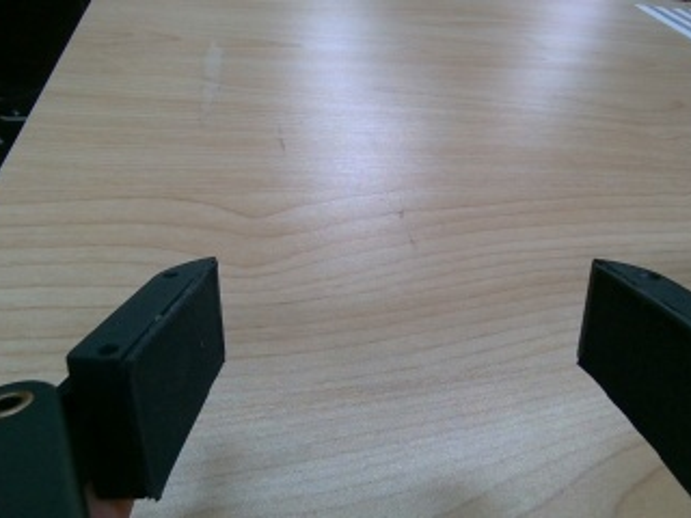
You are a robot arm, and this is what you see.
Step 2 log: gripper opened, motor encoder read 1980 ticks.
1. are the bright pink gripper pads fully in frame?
They're black, not pink, and partly cut off
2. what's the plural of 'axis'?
Axes
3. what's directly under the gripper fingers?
A light wood-grain surface
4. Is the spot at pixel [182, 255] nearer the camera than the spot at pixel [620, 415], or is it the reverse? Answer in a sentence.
That's the spot at pixel [620, 415].
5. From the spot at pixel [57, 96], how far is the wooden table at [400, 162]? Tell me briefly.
15.9 centimeters or so.
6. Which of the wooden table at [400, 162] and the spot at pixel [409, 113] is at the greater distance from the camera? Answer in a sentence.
I think the spot at pixel [409, 113].
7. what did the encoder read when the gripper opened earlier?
The encoder read 1980 ticks when the gripper opened.
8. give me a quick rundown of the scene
The view looks down over a light wood-grain tabletop with a few scuffs and soft light reflections. Two dark gripper fingers sit open at the left and right, with nothing between them. Some white stripes show at the top right corner, and the top left corner is dark.
